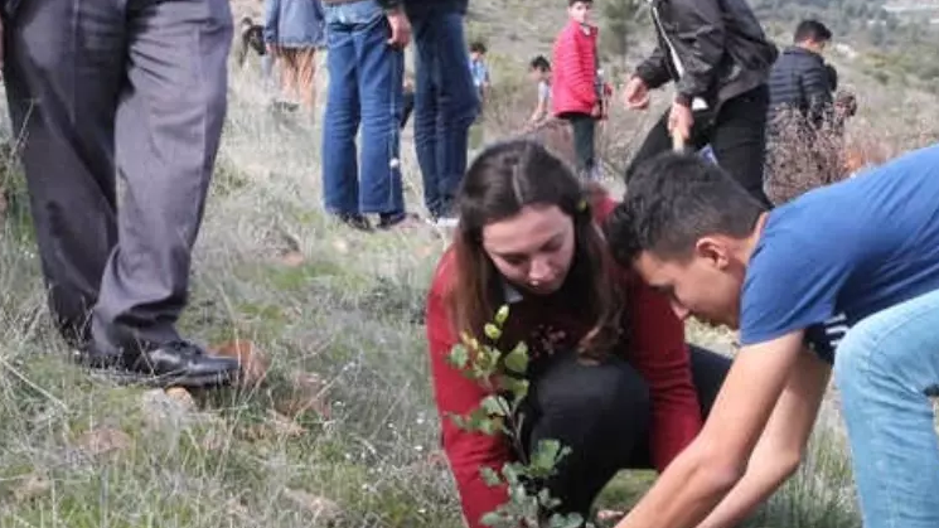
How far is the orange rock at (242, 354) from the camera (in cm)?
390.6
